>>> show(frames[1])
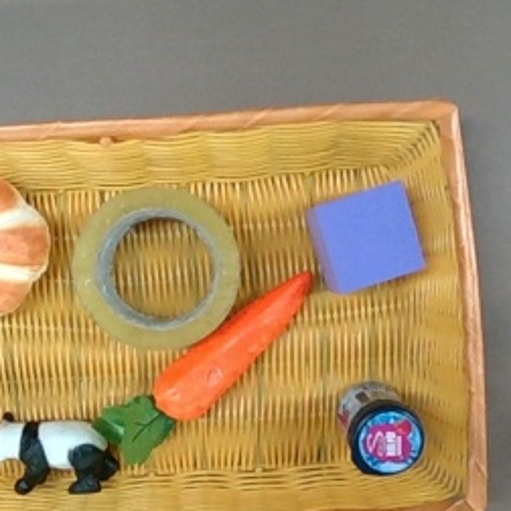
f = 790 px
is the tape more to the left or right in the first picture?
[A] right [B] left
B
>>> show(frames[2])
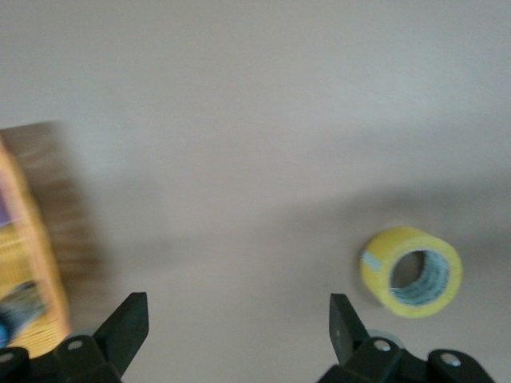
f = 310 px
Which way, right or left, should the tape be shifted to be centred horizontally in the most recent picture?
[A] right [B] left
B
